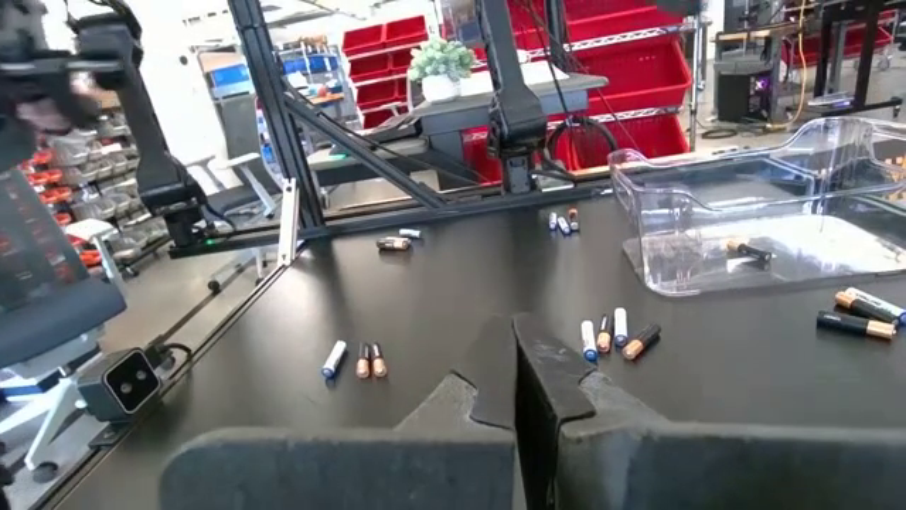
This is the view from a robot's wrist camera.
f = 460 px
Which direction, right or left, must x grow across the image so that the dark copper-tipped battery at column 646, row 339 gets a larger x than the white battery at column 329, row 370? -> Right.
After a vertical cut through the gripper's center, which piece, right or left, should I keep to hold on to the white battery at column 329, row 370? -> Left.
Of the two upright gridlines in a rule-of-thirds overlay, which one, right or left, is more distant from the dark copper-tipped battery at column 646, row 339? -> Left.
